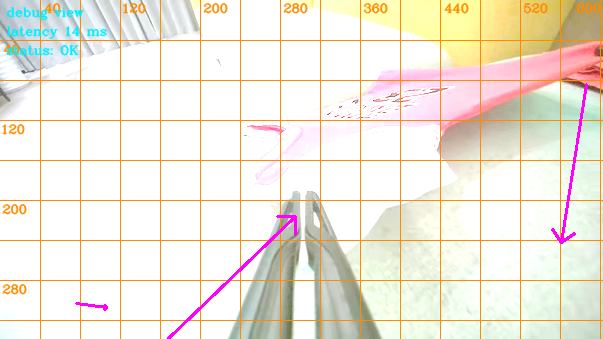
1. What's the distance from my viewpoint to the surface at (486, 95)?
219 mm.
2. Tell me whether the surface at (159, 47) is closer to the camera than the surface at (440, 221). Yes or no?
No.
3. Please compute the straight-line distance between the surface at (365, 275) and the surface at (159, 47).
3093 mm.
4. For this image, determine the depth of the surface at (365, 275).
167 mm.
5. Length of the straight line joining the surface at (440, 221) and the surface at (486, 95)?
138 mm.
